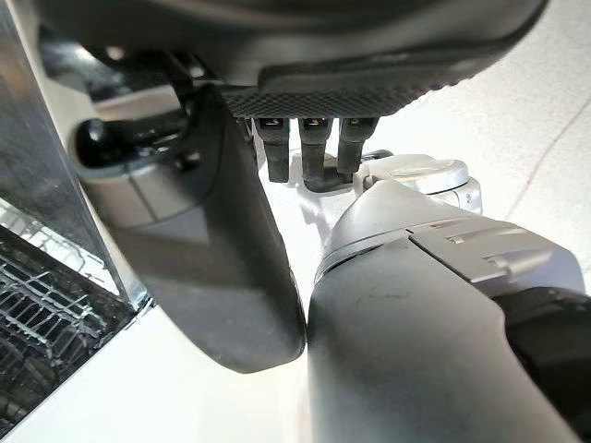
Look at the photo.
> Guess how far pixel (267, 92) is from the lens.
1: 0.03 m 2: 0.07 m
2: 0.07 m
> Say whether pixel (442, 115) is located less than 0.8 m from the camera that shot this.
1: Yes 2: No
1: Yes
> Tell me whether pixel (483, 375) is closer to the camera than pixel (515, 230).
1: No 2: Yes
2: Yes
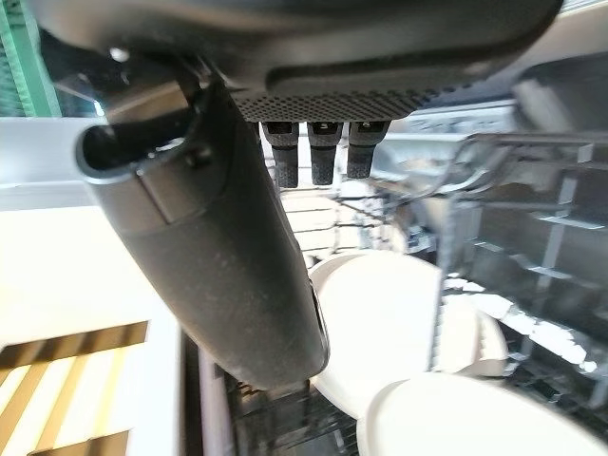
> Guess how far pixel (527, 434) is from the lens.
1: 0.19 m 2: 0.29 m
1: 0.19 m
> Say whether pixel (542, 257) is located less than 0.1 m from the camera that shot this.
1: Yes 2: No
2: No
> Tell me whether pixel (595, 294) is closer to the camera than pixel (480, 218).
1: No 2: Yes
2: Yes
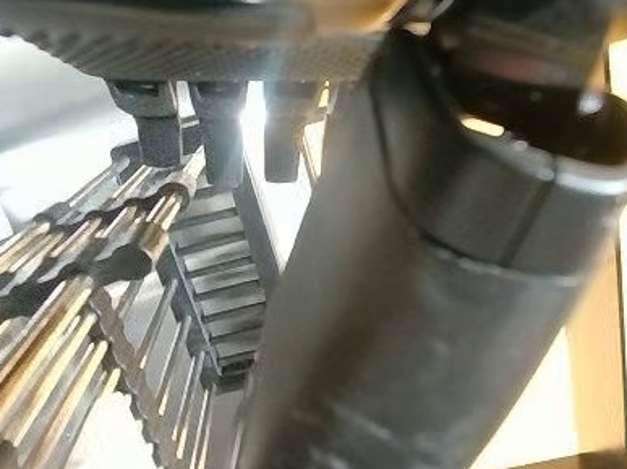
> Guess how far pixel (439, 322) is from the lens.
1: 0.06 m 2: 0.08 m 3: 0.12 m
1: 0.06 m
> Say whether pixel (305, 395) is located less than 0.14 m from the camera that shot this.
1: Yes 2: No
1: Yes
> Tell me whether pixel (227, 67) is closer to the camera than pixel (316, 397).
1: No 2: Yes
1: No
